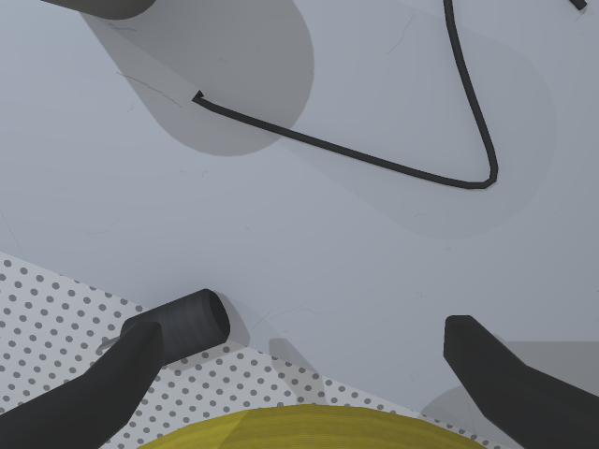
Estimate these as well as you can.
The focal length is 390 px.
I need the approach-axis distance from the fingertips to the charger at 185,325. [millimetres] 51
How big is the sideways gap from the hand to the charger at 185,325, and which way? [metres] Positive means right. -0.054
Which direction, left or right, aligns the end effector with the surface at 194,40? left
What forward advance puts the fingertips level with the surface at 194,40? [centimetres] 7.0
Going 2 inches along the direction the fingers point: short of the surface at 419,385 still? yes
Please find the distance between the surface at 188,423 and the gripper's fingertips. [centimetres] 13.8
